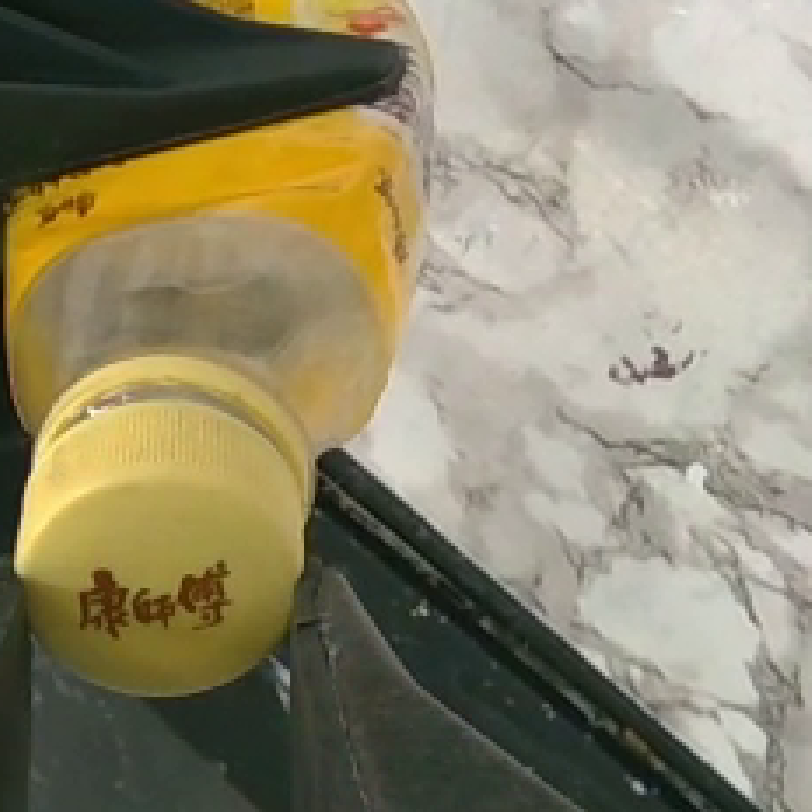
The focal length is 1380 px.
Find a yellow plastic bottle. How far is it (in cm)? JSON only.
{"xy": [229, 232], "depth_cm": 18.6}
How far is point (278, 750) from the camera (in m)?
0.517
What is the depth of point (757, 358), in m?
0.380
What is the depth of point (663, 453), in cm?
40.4
